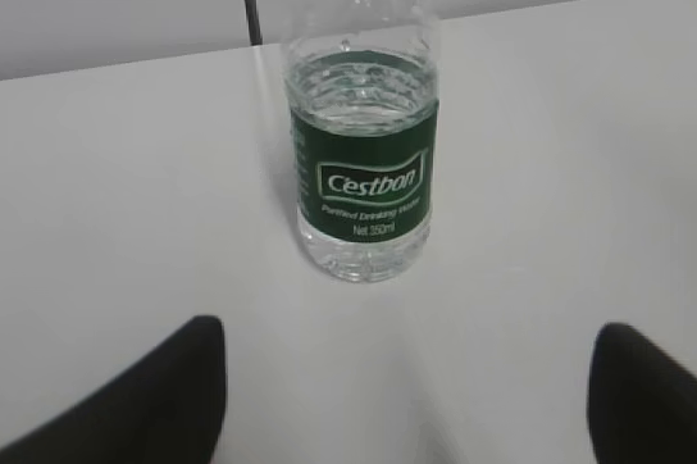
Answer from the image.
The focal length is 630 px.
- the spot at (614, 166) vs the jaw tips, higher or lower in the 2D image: Higher
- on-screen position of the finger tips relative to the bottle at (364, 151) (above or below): Below
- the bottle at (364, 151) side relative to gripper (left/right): Left
